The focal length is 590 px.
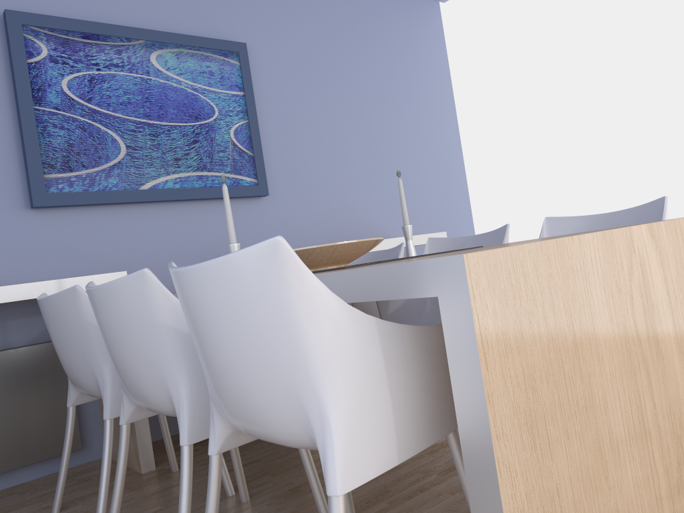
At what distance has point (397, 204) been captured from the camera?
4.21m

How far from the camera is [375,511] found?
1.74m

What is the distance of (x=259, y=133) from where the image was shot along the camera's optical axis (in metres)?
3.45

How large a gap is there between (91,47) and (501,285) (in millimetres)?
2625

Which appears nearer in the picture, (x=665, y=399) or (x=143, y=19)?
(x=665, y=399)

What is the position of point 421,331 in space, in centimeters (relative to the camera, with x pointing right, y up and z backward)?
(15, -14, -111)

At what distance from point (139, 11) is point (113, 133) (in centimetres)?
73

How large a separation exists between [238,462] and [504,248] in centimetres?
130

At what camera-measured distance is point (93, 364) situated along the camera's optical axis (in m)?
1.87

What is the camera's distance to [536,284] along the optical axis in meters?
1.09

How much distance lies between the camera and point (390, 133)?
4235 millimetres

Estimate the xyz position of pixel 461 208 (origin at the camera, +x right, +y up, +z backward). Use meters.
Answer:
(0.94, 0.37, -4.65)

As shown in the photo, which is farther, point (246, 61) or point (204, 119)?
point (246, 61)

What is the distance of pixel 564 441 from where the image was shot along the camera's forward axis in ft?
3.58

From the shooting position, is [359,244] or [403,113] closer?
[359,244]

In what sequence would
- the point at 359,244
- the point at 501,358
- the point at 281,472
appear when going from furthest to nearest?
the point at 281,472
the point at 359,244
the point at 501,358

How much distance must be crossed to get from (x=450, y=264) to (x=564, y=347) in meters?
0.32

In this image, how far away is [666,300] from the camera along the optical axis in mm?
1423

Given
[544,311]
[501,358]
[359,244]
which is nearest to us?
[501,358]

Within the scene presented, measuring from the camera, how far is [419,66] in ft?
14.8

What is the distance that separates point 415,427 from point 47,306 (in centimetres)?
139

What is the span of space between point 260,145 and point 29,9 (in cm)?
130

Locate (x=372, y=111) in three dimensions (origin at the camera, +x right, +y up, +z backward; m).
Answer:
(0.21, 1.02, -4.14)
